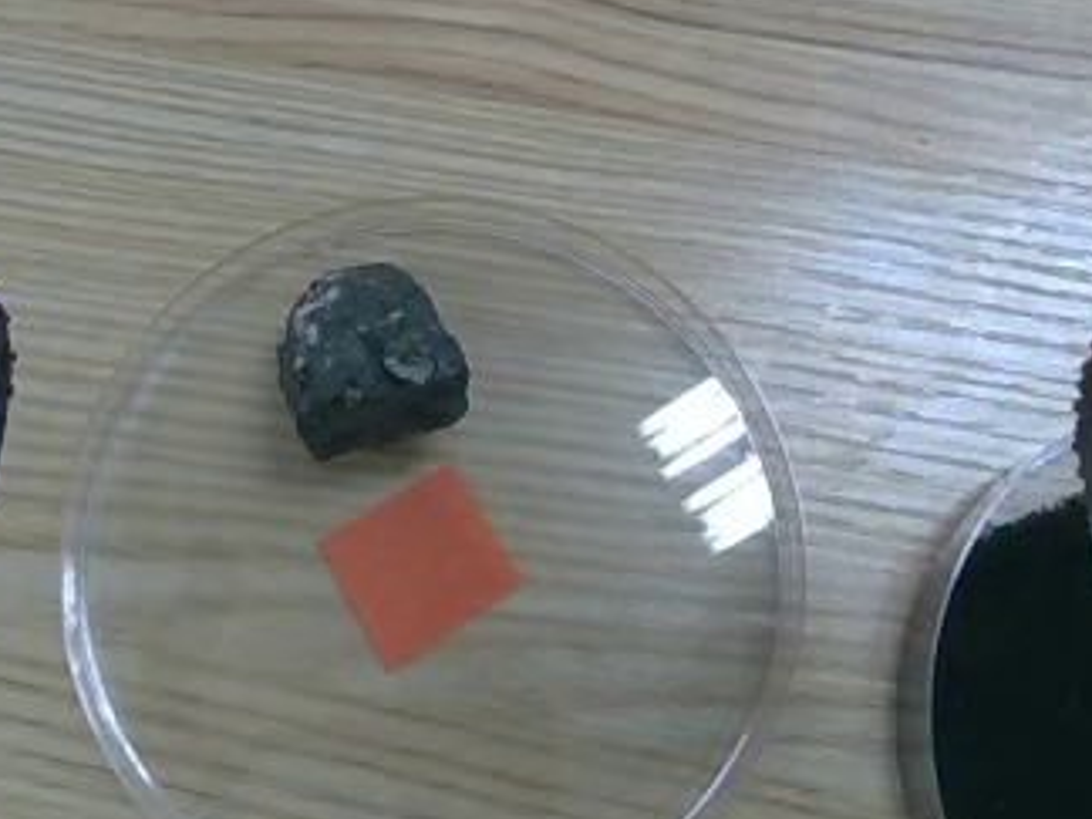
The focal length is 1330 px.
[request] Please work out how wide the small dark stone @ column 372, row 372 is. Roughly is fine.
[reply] Somewhere near 1in.
